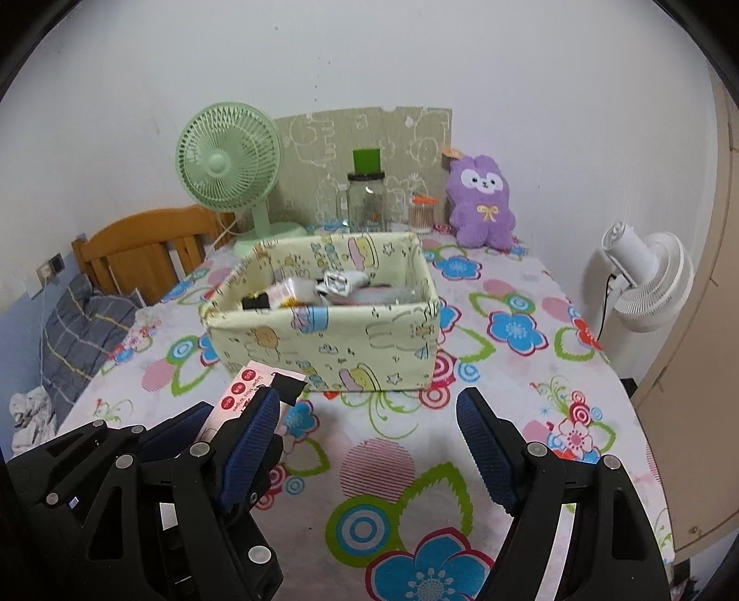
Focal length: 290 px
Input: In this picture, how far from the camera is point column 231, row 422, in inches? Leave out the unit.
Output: 3.4
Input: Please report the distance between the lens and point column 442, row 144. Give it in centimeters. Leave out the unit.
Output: 53.5
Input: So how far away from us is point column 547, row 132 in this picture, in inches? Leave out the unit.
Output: 18.3
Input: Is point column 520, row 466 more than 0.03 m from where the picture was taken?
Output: yes
